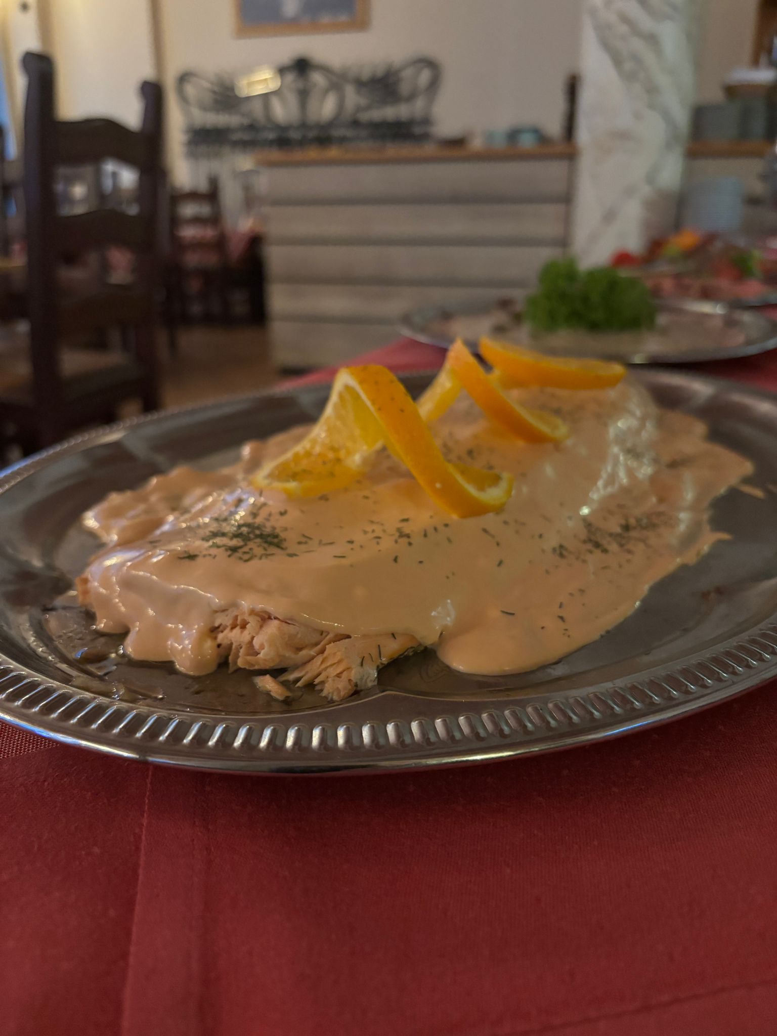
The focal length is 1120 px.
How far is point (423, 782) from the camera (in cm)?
42.0
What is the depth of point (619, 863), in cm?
39.9
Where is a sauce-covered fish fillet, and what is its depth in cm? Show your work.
Position in the image: (411, 549)
Edges: (84, 601), (747, 471)
Apparent span = √((747 - 84)² + (601 - 471)²) = 676 px
Physical span ≈ 29.0 cm
Depth = focal length · physical span / apparent span = 1120 · 29.0 / 676 = 48.0 cm
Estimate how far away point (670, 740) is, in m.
0.428
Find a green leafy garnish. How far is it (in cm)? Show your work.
Position in the image: (589, 299)
Edges: (530, 295), (655, 305)
Apparent span = √((655 - 530)² + (305 - 295)²) = 125 px
Physical span ≈ 8.6 cm
Depth = focal length · physical span / apparent span = 1120 · 8.6 / 125 = 77.1 cm
